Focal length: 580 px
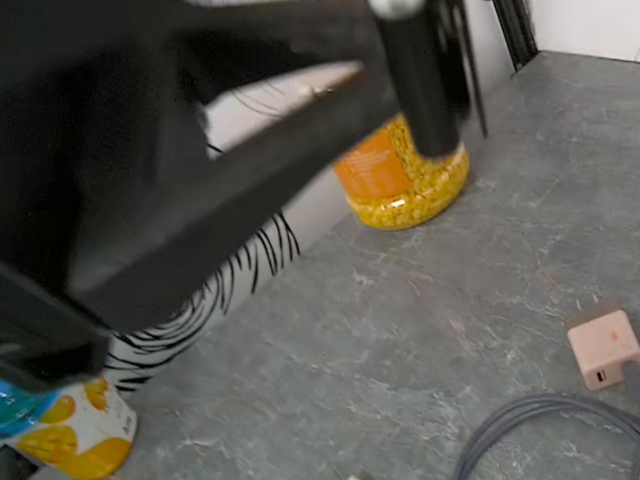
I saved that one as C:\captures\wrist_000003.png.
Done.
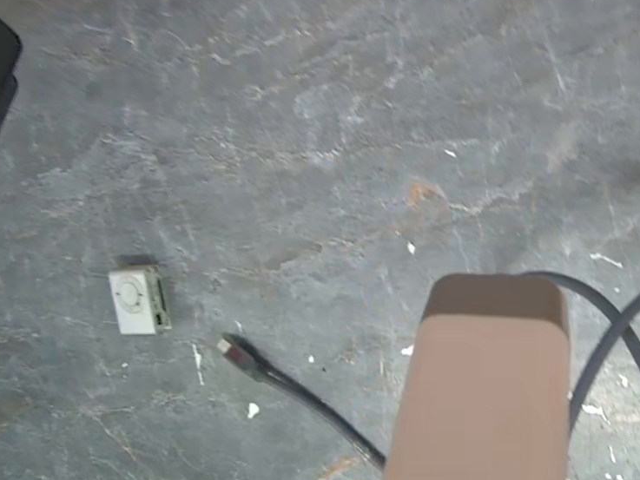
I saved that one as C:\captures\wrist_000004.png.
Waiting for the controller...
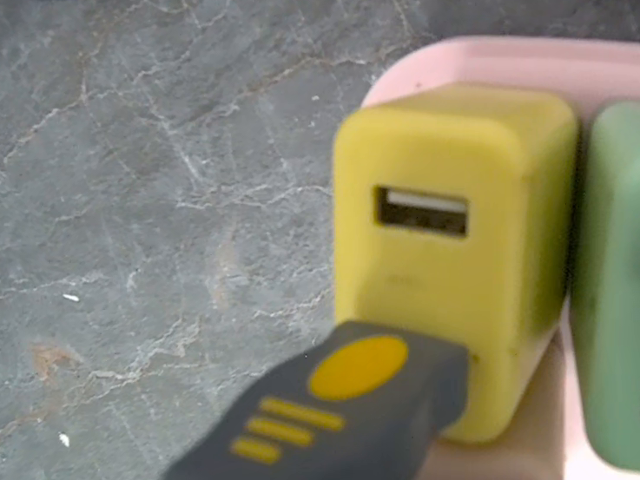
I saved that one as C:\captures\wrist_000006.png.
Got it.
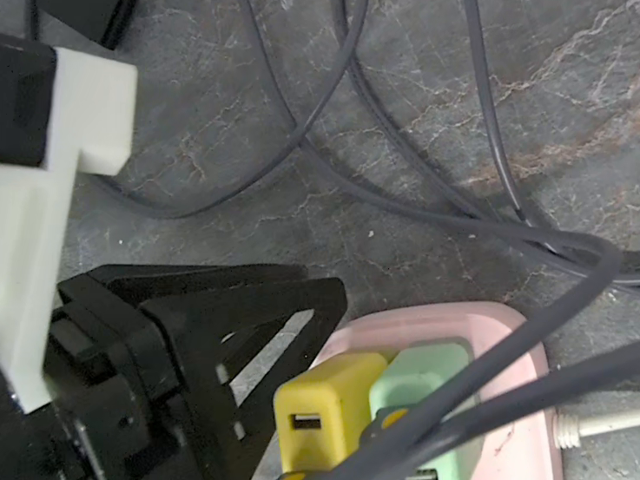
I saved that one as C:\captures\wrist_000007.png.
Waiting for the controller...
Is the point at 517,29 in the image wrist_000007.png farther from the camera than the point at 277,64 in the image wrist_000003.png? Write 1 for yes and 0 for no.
1
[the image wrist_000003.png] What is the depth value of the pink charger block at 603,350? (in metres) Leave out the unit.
0.345
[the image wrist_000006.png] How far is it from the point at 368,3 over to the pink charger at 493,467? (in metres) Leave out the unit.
0.105
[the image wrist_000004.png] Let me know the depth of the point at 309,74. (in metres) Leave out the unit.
0.318
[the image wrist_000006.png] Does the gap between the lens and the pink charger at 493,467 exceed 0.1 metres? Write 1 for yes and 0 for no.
0
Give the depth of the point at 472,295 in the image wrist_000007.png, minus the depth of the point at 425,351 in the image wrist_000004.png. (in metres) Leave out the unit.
0.147
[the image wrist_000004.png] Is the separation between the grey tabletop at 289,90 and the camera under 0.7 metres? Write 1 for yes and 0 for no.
1
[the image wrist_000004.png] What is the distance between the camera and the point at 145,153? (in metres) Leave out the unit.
0.387
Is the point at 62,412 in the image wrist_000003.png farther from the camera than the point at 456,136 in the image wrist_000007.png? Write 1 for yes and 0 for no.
1
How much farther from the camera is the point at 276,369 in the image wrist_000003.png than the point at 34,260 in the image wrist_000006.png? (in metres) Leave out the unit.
0.331
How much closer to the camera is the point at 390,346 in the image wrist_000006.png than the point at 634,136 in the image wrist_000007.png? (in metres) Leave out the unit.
0.132
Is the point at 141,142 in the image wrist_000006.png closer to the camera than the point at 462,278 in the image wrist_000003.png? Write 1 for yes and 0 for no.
1
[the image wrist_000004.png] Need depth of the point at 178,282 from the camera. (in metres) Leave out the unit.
0.396
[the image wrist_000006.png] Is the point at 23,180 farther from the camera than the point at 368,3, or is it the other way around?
point at 23,180
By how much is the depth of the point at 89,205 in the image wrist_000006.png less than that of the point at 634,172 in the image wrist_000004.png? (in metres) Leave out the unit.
0.044
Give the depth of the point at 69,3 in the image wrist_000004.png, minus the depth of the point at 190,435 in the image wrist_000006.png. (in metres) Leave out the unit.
0.181
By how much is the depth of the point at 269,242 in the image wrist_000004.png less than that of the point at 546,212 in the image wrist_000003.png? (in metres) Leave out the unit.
0.145
